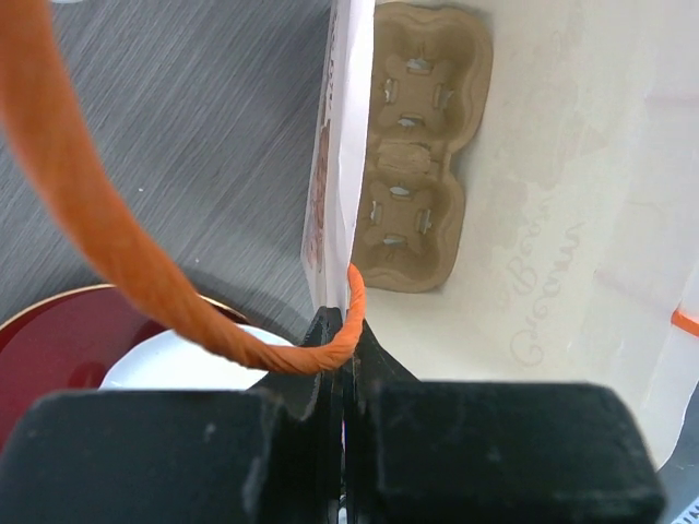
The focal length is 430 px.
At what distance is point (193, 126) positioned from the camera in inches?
13.43

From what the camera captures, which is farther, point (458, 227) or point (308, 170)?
point (308, 170)

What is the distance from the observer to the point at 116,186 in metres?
0.34

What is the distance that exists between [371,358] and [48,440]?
7.1 cm

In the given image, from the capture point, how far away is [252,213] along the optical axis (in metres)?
0.37

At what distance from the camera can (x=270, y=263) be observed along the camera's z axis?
0.38m

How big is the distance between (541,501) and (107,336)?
1.335 feet

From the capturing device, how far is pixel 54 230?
0.34m

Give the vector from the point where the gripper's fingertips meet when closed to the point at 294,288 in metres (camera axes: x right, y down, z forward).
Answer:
(-0.048, 0.004, 0.242)

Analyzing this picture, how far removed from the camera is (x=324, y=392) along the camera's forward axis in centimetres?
7.9

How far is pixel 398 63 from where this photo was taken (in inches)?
13.88

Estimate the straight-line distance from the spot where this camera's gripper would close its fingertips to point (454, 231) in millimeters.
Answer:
217

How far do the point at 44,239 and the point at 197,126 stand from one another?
0.15 m

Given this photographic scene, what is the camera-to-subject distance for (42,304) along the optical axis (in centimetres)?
33.4

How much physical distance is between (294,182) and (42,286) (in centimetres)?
22.8

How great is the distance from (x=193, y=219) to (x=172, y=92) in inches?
3.99

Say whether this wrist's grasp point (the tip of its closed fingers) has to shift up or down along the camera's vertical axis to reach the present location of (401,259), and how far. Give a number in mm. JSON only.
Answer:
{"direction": "up", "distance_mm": 23}

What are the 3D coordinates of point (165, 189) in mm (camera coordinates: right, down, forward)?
(-152, -62, 350)

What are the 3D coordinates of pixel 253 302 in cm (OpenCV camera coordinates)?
(-8.7, 3.5, 38.9)

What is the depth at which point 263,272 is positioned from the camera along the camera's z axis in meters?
0.38

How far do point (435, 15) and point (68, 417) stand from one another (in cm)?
38.6

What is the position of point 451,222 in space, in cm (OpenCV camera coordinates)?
(8.0, -3.4, 34.2)

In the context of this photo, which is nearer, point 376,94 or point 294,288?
point 376,94

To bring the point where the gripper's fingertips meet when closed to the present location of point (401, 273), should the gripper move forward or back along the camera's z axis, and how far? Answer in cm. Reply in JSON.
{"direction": "forward", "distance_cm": 20.9}

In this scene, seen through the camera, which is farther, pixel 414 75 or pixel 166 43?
pixel 414 75
